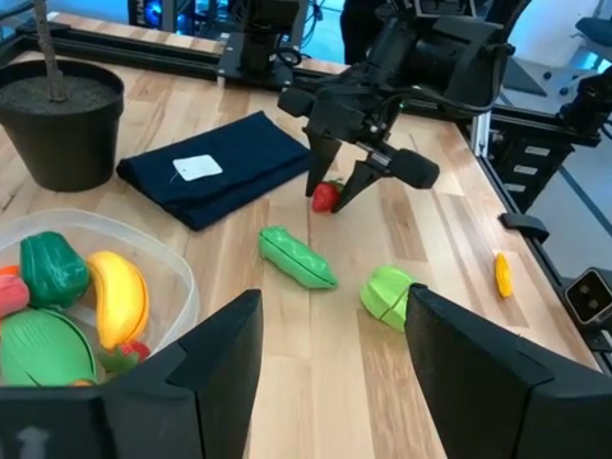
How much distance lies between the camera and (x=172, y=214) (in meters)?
0.424

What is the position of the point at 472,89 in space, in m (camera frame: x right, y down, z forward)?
(0.143, -0.120, 0.359)

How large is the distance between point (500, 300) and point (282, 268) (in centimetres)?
23.0

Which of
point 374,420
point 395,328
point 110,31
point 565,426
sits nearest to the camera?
point 565,426

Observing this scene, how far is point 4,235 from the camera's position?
31.1 cm

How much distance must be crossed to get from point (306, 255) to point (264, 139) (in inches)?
9.14

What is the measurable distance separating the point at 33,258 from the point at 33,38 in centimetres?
53.1

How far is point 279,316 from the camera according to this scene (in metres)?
0.361

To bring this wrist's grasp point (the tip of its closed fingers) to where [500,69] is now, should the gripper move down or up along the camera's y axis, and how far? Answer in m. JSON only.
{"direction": "up", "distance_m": 0.157}

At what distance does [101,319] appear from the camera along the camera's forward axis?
11.39 inches

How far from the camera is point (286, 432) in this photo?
28.8 centimetres

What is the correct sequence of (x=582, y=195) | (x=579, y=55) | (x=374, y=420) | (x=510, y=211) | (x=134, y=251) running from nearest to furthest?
(x=374, y=420) < (x=134, y=251) < (x=510, y=211) < (x=582, y=195) < (x=579, y=55)

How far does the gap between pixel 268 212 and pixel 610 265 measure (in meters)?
2.219

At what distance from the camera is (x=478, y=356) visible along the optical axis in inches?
2.77

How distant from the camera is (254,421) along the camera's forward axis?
0.946 ft

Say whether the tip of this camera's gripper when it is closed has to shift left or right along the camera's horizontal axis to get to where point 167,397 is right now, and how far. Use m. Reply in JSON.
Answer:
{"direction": "left", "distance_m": 0.025}

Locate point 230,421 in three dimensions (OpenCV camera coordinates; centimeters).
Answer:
(-1.4, 3.5, 7.4)

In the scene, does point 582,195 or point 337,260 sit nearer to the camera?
point 337,260

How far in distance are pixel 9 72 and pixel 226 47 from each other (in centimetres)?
40.1

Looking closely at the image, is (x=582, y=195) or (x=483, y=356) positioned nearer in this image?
(x=483, y=356)

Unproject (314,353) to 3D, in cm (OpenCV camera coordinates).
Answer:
(0.7, 10.3, 34.0)

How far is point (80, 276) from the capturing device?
298mm

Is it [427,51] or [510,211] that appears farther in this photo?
[510,211]

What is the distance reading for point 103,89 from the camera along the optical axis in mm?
421

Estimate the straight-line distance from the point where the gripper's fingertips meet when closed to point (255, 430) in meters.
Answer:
0.216

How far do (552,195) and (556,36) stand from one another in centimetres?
240.9

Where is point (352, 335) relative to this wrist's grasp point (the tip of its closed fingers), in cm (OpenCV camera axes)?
(3.4, 7.3, 25.1)
